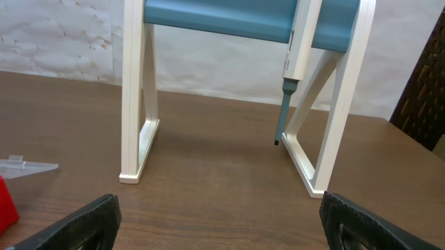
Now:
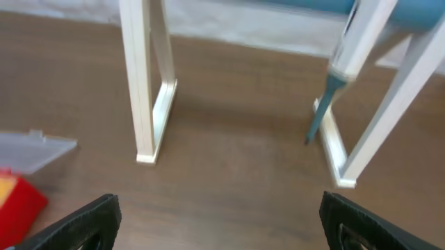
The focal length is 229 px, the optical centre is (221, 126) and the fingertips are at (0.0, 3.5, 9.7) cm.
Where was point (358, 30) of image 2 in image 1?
[297, 44]
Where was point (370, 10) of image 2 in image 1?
[302, 29]
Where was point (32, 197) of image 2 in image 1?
[5, 208]
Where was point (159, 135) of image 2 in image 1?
[142, 159]
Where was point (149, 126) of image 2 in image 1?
[136, 145]
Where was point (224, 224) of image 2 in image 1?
[208, 234]
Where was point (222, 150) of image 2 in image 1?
[202, 171]
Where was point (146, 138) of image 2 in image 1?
[131, 157]
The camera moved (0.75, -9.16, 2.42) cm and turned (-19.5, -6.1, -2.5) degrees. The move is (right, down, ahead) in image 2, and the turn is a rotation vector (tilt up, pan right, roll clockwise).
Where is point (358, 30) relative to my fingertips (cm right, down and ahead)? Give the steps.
In image 1: (297, 44)
Lens distortion: small
Without the rotation = (297, 44) rotated by (19.5, 6.1, 2.5) degrees = (352, -63)
Shift in y = -63 − 30 = -93 px
Pixels from centre = -63 − 126 = -189 px
Depth = (focal length × move down − pixels from centre × move ahead) ÷ shift = (229 × (-9.16) − (-189) × 2.42) ÷ (-93) = (-2097.64 − (-457.38)) ÷ (-93) = -1640.26 ÷ (-93) = 17.6 cm
Right of the camera ≈ 10.7 cm
Down from the camera ≈ -7.5 cm
From the fingertips = (right, down, depth) − fingertips = (10.7, -7.5, 17.6) − (0.0, 3.5, 9.7) = (10.7, -11.0, 7.9) cm
Between the fingers? no
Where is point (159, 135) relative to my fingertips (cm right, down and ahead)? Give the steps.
In image 1: (142, 159)
Lens distortion: small
Without the rotation = (142, 159) rotated by (19.5, 6.1, 2.5) degrees = (168, 77)
Shift in y = 77 − 135 = -58 px
Pixels from centre = 77 − 126 = -49 px
Depth = (focal length × move down − pixels from centre × move ahead) ÷ shift = (229 × (-9.16) − (-49) × 2.42) ÷ (-58) = (-2097.64 − (-118.58)) ÷ (-58) = -1979.06 ÷ (-58) = 34.1 cm
Right of the camera = (x − centre x) × depth ÷ focal length = (159 − 221) × 34.1 ÷ 229 = -9.2 cm
Down from the camera = (y − centre y) × depth ÷ focal length = (135 − 126) × 34.1 ÷ 229 = 1.3 cm
From the fingertips = (right, down, depth) − fingertips = (-9.2, 1.3, 34.1) − (0.0, 3.5, 9.7) = (-9.2, -2.2, 24.4) cm
Between the fingers? no
